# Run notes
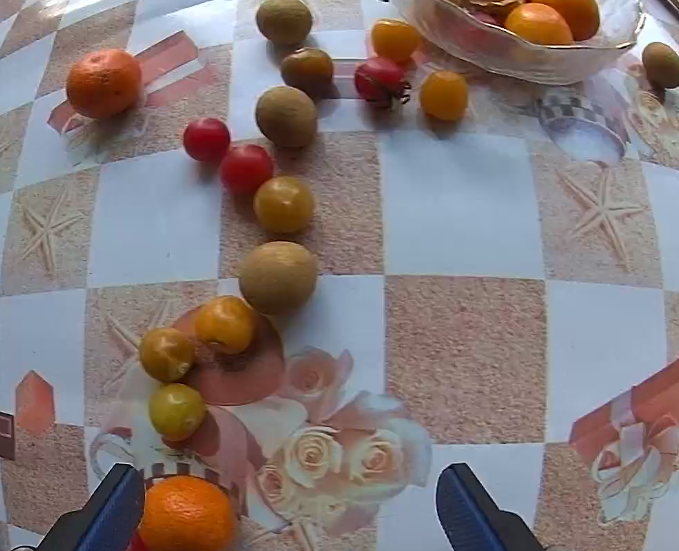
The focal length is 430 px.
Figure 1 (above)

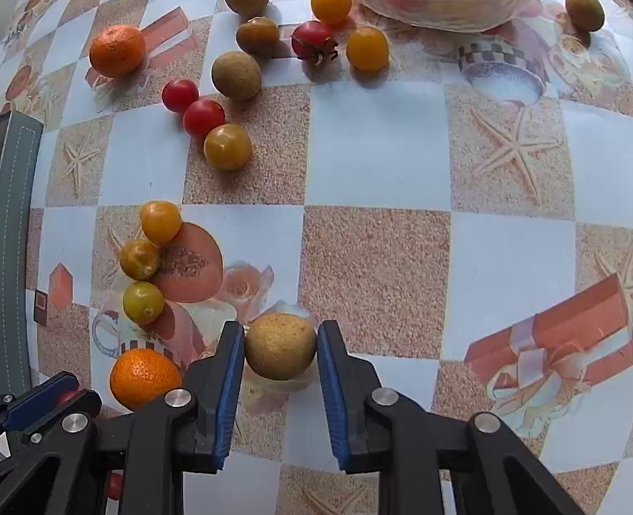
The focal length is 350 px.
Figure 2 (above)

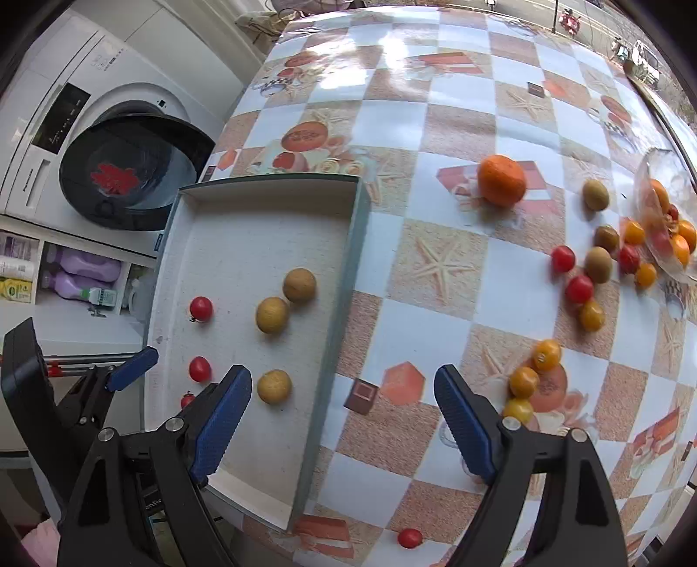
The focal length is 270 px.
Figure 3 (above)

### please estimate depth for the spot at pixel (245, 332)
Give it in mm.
222 millimeters.

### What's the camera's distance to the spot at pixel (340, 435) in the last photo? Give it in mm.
191 millimeters.

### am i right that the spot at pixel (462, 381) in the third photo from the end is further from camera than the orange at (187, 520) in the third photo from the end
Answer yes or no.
Yes.

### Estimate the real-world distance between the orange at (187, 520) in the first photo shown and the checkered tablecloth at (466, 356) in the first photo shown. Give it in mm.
118 millimeters.

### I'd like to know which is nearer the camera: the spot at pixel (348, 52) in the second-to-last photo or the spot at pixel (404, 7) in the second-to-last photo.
The spot at pixel (404, 7) in the second-to-last photo.

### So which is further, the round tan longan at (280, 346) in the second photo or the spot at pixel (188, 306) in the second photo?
The spot at pixel (188, 306) in the second photo.

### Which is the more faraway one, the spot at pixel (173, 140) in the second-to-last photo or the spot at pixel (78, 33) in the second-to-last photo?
The spot at pixel (78, 33) in the second-to-last photo.

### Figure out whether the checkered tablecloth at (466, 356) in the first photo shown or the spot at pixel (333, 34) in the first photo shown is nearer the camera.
The checkered tablecloth at (466, 356) in the first photo shown.

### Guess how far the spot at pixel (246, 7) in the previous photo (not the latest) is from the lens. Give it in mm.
155 millimeters.

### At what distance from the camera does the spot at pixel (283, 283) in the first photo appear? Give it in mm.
143 millimeters.

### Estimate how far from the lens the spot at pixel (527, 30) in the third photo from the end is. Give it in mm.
151 millimeters.

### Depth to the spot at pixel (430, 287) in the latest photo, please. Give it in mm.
183 millimeters.

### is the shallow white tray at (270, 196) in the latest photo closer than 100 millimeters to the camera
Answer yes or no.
No.

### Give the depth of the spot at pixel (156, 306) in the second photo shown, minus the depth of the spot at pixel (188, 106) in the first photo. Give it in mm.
-30 millimeters.

